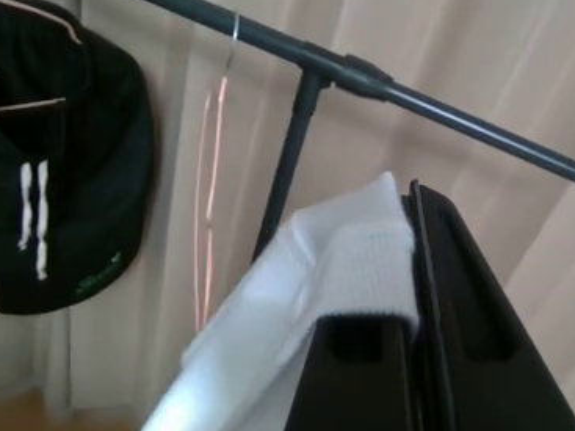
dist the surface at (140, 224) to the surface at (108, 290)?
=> about 29.8 cm
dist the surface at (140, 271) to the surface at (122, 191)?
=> about 31.6 cm
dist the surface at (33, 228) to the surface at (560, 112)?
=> about 73.7 cm
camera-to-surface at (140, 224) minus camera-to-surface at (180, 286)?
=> about -15.6 cm
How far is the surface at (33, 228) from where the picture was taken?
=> about 75.3 cm
